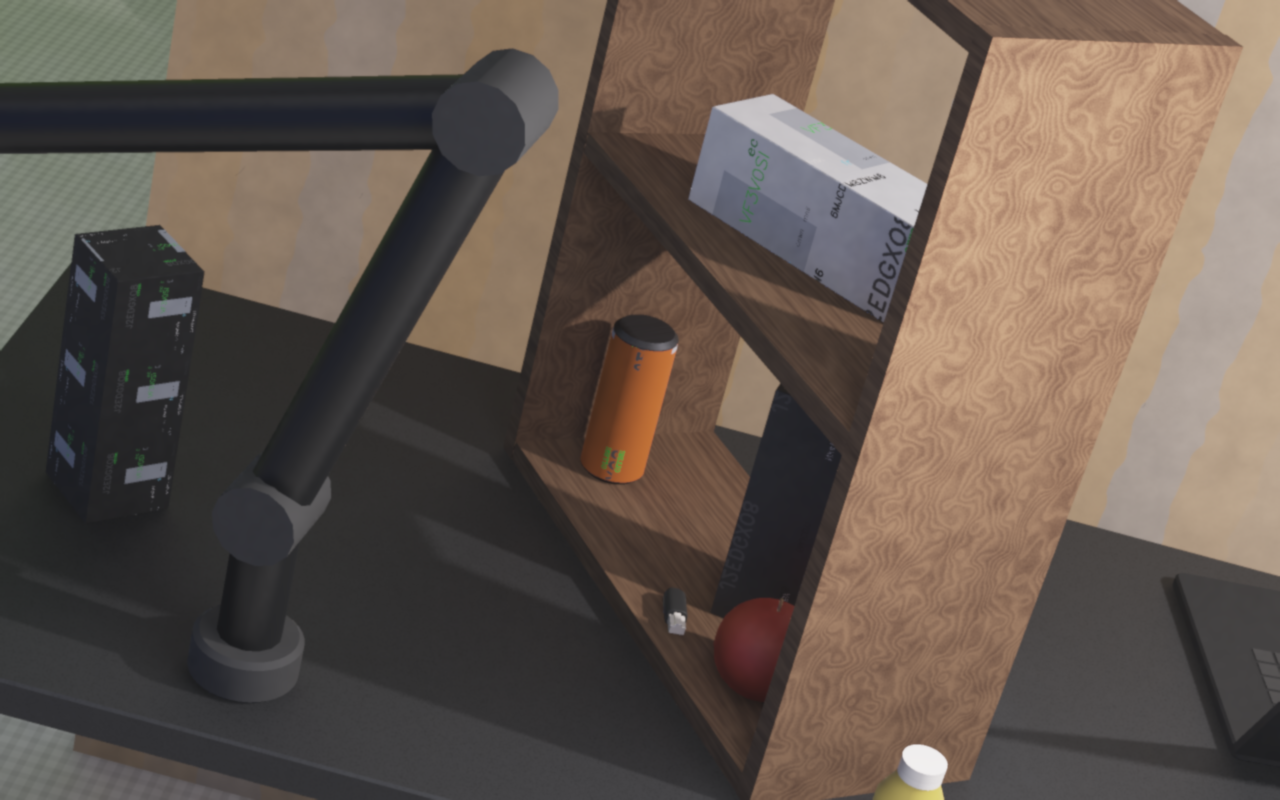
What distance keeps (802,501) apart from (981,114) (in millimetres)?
435

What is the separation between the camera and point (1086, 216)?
1511mm

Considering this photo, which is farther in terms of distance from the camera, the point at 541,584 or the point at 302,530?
the point at 541,584

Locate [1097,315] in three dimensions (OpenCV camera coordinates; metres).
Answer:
(0.293, -0.054, 1.564)

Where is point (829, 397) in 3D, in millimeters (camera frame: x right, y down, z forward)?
(123, -2, 1587)

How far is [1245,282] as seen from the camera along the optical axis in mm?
2286

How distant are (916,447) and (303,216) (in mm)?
992

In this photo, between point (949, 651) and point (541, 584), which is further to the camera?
point (541, 584)

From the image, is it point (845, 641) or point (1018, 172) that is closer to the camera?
point (1018, 172)

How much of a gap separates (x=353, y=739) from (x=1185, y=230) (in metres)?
1.01

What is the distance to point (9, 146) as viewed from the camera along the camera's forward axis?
5.021 ft

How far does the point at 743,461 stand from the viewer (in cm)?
209.1

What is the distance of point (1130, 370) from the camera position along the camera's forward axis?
2.35 m

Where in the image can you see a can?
(629, 399)

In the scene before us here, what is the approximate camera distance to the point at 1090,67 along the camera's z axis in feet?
4.74

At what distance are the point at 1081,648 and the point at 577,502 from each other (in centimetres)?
42.1

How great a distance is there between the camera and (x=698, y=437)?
2.07m

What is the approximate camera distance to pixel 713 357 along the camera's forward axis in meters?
2.04
